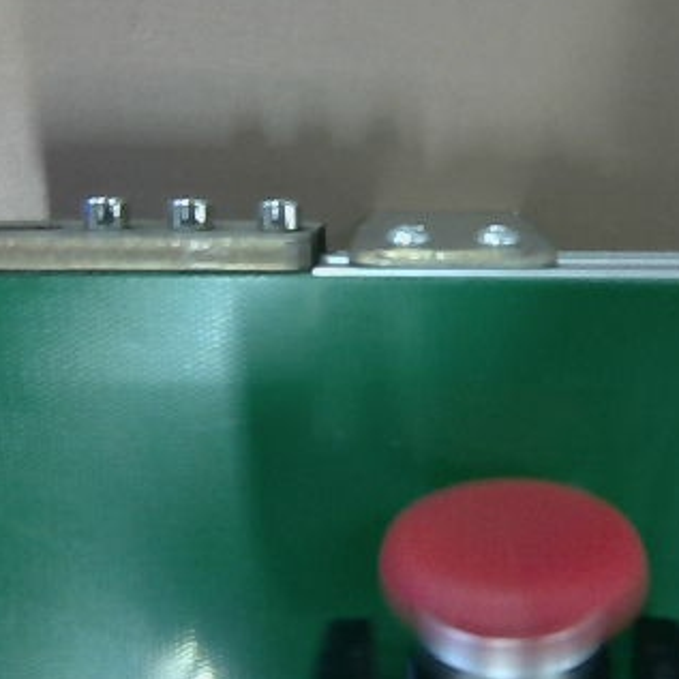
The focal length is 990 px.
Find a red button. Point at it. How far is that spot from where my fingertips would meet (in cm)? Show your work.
Where the fingertips would meet: at (517, 675), depth ≈ 16.0 cm
Red button: at (493, 560), depth ≈ 14.2 cm
Ahead = object depth − fingertip depth = 14.2 − 16.0 = -1.8 cm
Right of the fingertips ≈ -0.5 cm
Down from the fingertips ≈ -2.3 cm
Distance = √(ahead² + right² + down²) = √((-1.8)² + (-0.5)² + (-2.3)²) = 3.0 cm
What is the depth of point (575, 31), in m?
0.217
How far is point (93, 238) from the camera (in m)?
0.158
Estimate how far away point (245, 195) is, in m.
0.224
